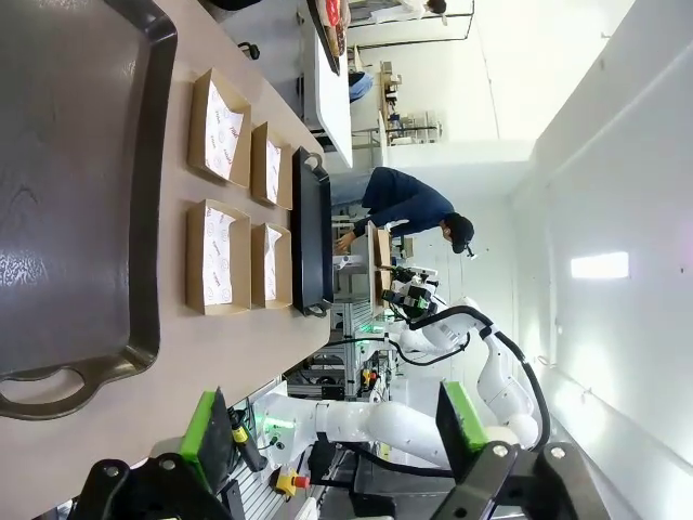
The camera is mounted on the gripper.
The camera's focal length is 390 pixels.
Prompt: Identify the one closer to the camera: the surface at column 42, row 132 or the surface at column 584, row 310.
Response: surface at column 42, row 132

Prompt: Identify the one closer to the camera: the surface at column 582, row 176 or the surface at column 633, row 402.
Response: surface at column 633, row 402

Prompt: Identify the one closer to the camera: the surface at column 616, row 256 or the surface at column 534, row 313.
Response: surface at column 616, row 256

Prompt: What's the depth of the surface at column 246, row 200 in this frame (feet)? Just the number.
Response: 2.2

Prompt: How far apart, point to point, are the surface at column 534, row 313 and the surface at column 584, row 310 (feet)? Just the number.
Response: 4.7

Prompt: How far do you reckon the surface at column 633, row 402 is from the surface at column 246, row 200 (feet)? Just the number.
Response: 9.0

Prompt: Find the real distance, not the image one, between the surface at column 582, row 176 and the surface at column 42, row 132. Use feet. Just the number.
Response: 11.9

